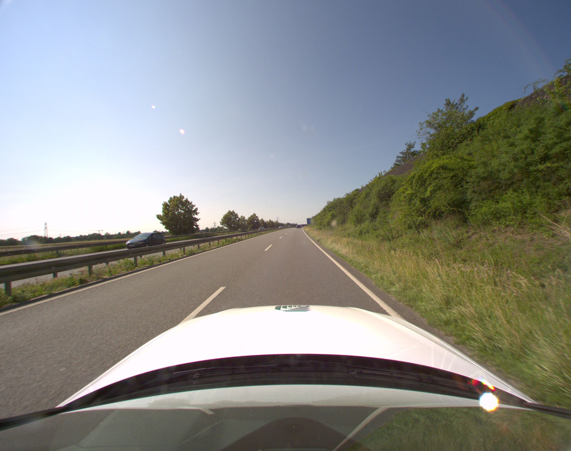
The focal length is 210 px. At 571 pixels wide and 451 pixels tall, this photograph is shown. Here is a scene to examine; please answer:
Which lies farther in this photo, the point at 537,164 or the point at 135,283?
the point at 537,164

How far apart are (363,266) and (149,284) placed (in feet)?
21.3

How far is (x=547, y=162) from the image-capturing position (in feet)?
22.5

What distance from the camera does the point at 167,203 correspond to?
39.1 m

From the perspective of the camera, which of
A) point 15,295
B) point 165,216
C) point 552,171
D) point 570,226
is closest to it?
point 15,295

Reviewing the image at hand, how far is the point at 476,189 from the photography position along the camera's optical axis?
27.9ft

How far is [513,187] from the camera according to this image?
7708 mm

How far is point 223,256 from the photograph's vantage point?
11.1 metres

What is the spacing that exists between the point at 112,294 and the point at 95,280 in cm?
242

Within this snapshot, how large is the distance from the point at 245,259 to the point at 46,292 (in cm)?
616

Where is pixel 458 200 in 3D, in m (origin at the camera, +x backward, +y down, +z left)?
(-9.10, -1.00, -7.18)

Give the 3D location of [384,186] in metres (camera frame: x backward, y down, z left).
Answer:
(-20.42, -3.56, -9.10)

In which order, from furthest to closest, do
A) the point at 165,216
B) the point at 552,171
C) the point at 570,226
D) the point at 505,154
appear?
the point at 165,216
the point at 505,154
the point at 552,171
the point at 570,226

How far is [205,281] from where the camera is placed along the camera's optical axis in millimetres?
5934

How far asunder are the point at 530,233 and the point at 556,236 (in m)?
0.72

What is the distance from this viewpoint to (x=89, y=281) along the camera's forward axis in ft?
21.4

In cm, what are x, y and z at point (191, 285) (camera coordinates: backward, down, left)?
(-559, 158, 255)

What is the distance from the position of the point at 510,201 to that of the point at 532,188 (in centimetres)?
85

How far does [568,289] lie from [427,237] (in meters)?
5.73

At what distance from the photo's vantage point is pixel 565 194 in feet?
21.1

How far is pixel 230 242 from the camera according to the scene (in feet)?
68.7

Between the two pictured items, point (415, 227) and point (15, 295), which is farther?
point (415, 227)

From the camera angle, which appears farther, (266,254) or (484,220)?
(266,254)
